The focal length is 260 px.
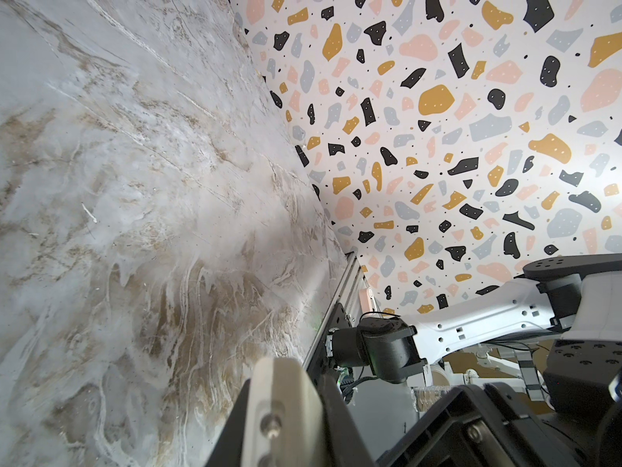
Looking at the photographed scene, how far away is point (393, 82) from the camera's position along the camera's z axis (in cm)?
60.7

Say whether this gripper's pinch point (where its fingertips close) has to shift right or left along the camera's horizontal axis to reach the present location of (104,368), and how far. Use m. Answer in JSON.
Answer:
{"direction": "left", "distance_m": 0.159}

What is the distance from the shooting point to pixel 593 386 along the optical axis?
19.1 cm

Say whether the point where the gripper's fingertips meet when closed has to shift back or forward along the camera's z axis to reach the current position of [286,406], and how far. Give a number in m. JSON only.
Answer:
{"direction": "back", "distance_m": 0.023}

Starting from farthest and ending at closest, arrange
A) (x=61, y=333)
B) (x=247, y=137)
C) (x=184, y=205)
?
1. (x=247, y=137)
2. (x=184, y=205)
3. (x=61, y=333)

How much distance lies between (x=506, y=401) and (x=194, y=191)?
342 millimetres

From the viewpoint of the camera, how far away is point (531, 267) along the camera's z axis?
0.42 metres

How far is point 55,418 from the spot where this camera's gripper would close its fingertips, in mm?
195

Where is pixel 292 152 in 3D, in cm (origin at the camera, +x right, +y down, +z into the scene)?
(-4.7, -17.5, 62.1)

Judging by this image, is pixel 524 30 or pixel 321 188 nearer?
pixel 524 30

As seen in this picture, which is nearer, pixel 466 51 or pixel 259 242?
pixel 259 242

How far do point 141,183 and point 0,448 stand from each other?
0.22 m

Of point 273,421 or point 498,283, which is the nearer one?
point 273,421

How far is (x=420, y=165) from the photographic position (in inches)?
25.52

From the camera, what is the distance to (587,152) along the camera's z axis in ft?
1.86

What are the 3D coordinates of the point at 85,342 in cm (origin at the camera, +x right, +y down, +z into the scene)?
(-18.0, 8.1, 18.8)

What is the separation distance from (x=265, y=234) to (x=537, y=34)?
1.937 ft

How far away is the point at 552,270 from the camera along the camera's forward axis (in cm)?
38.4

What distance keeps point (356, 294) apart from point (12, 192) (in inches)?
24.49

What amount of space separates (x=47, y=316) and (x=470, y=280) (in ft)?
2.62

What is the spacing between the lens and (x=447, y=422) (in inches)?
5.17

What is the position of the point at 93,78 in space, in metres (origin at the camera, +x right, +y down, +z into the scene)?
(-0.230, -0.153, 0.261)

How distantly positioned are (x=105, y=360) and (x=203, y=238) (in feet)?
0.52

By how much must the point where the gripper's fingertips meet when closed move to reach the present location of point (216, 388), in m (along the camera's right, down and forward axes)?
(-0.095, 0.105, 0.181)

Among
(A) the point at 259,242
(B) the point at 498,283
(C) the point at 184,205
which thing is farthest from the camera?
(B) the point at 498,283

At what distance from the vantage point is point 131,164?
0.27 m

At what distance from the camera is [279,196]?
508 mm
